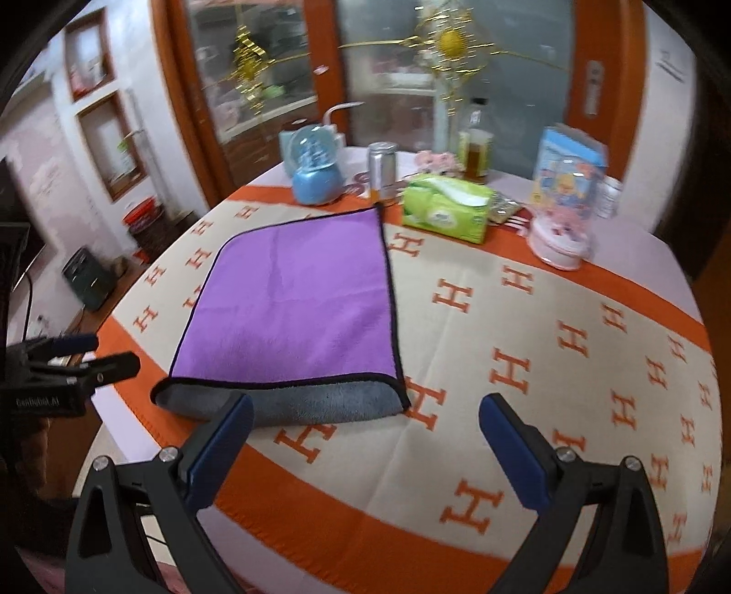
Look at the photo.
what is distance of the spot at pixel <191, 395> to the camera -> I'd estimate 10.0 in.
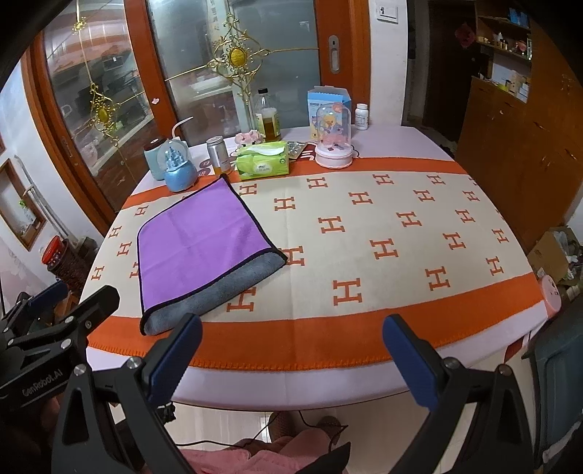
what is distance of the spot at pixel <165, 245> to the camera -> I'd estimate 17.6 in.
